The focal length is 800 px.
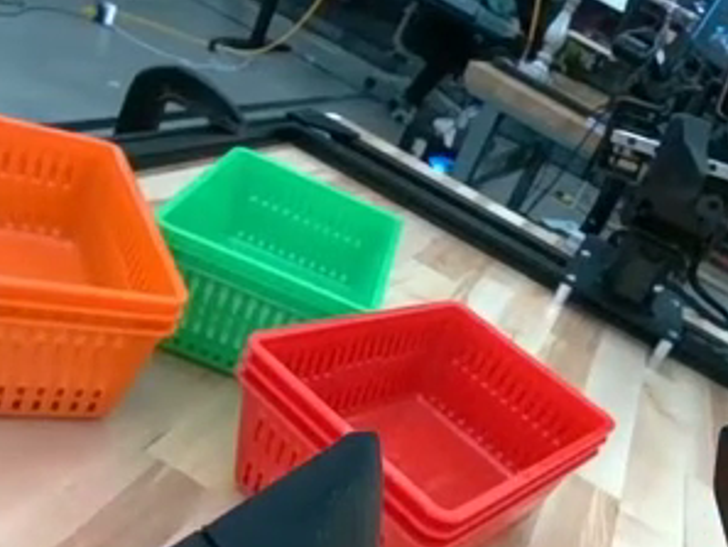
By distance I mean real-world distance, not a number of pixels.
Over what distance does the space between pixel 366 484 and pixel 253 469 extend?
250 mm

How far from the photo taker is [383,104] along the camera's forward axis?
4.750 meters

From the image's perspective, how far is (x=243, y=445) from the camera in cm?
33.2

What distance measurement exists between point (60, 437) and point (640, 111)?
447mm

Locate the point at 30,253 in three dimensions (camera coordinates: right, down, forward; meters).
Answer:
(-0.164, -0.009, 0.422)

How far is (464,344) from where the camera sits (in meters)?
0.426

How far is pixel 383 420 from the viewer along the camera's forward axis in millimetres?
410

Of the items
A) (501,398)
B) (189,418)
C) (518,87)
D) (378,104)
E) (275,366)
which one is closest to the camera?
(275,366)

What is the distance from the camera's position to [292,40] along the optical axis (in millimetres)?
4850

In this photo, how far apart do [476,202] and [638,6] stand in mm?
1467

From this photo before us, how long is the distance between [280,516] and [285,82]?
4.409m

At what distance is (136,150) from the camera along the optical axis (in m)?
0.610

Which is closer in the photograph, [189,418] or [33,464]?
[33,464]

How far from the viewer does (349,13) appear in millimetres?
4717

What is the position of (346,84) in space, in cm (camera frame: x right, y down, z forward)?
(-8.2, -109.3, 476.6)

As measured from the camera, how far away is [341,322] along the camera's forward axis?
0.362 m

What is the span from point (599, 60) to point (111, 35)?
8.398ft

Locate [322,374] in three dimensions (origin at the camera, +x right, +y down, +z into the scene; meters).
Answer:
(-0.018, 0.046, 0.366)

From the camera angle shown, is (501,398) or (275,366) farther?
(501,398)

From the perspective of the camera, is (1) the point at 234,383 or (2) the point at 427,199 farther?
(2) the point at 427,199

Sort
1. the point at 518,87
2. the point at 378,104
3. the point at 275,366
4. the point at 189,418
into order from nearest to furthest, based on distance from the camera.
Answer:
the point at 275,366, the point at 189,418, the point at 518,87, the point at 378,104

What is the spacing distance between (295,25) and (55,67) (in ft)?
5.991

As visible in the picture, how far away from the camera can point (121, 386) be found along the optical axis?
342 millimetres
